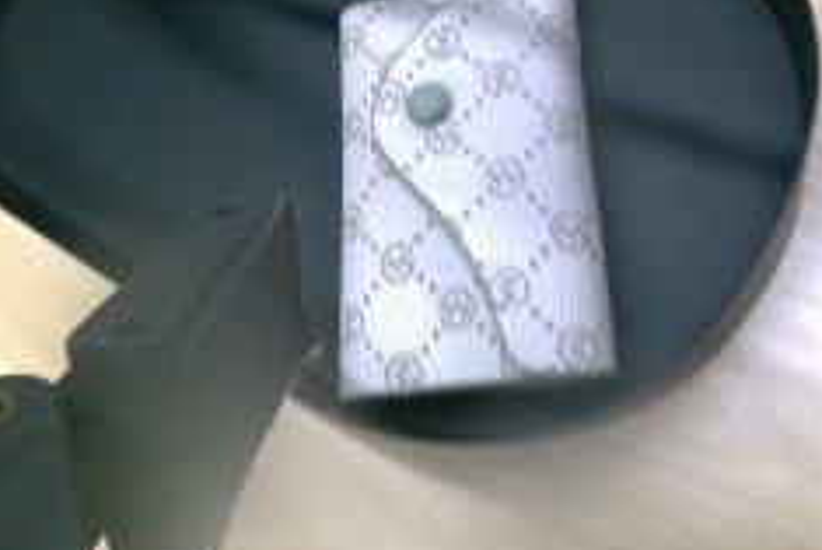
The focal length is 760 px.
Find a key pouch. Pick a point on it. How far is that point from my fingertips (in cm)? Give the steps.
Where the fingertips would meet: at (569, 226), depth ≈ 11.2 cm
Key pouch: at (477, 166), depth ≈ 16.6 cm
Forward = object depth - fingertip depth = 16.6 - 11.2 = 5.4 cm
Right of the fingertips ≈ -1.6 cm
Down from the fingertips ≈ -1.0 cm
Total distance = √(forward² + right² + down²) = √(5.4² + (-1.6)² + (-1.0)²) = 5.7 cm
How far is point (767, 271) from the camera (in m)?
0.16
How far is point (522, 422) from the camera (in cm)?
17.0
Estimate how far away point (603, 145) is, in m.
0.19
